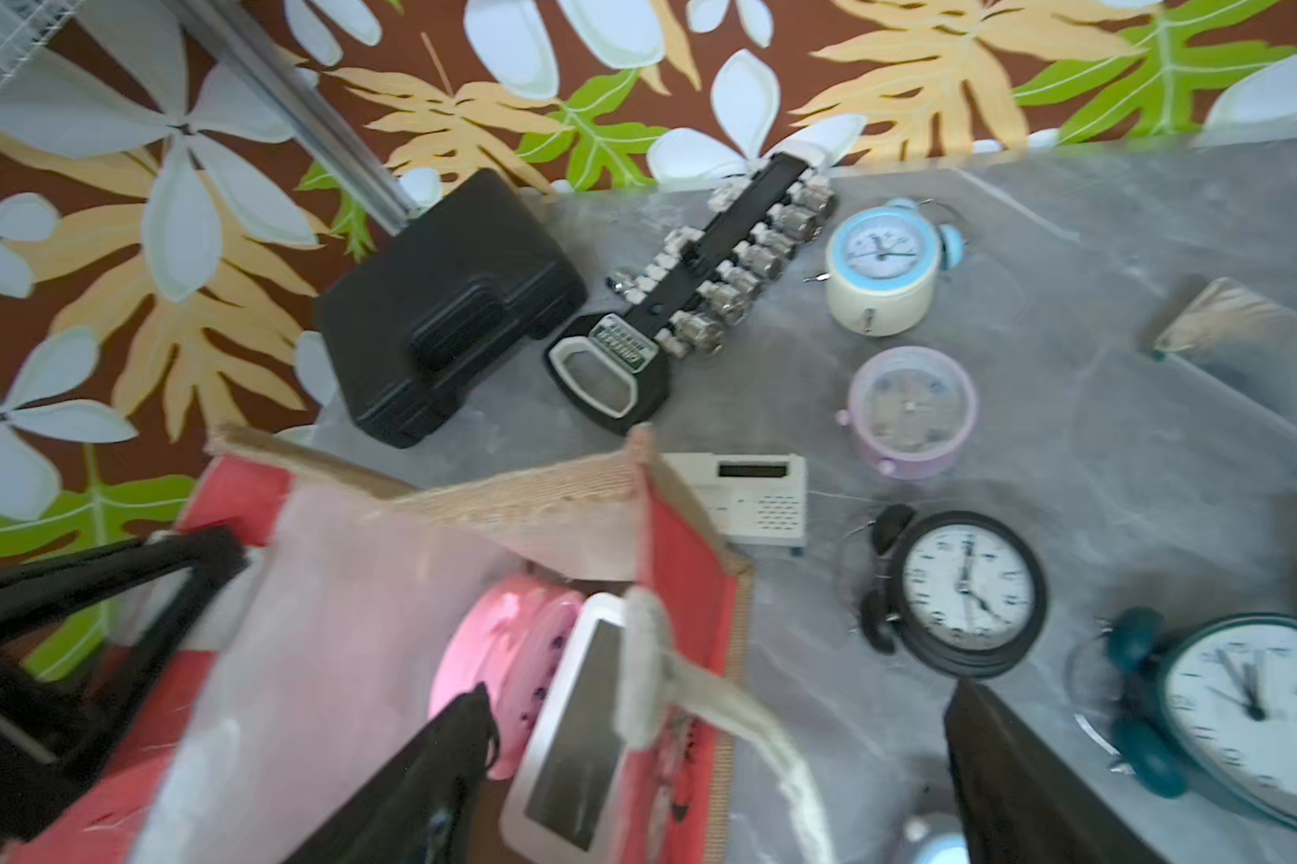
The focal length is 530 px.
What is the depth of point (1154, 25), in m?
0.398
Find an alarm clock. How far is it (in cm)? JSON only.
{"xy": [890, 250], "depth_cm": 40.7}
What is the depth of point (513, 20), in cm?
47.6
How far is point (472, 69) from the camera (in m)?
0.524
